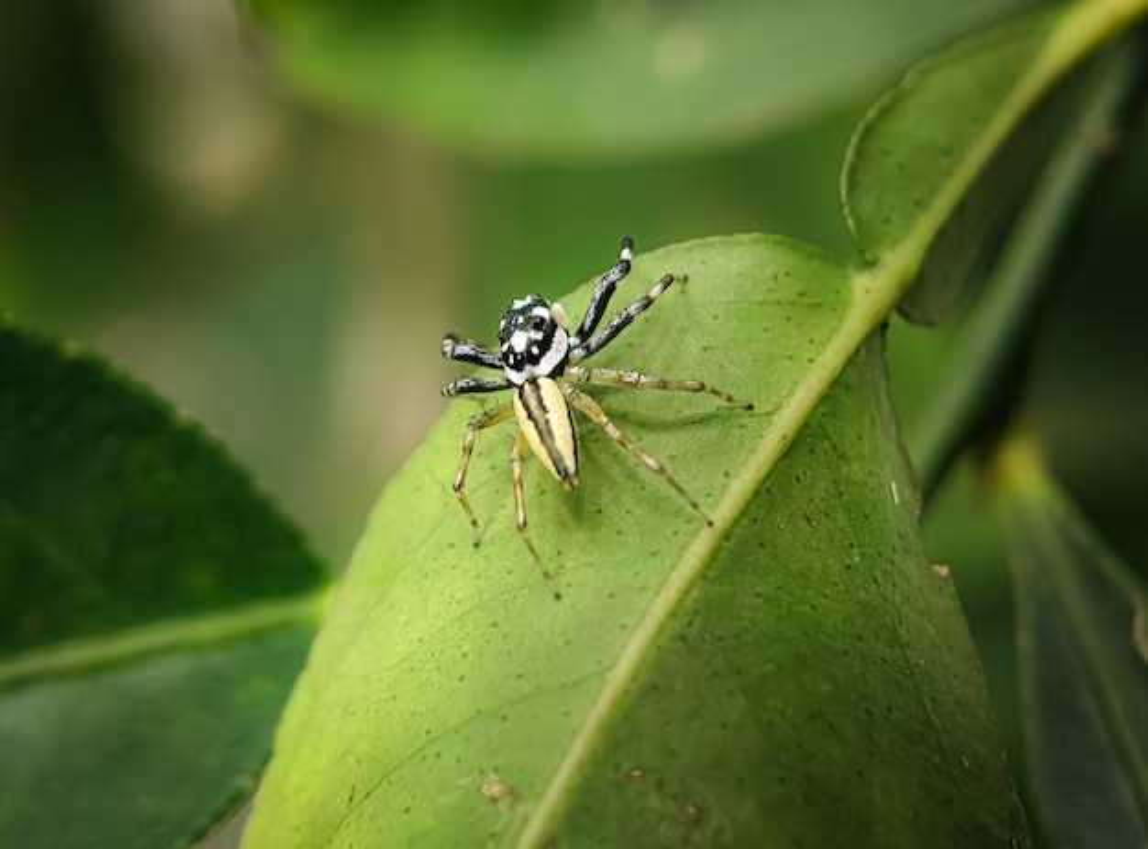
**Question:** how wide is the spider, more than 3cm? Yes or no?
**Answer:** no

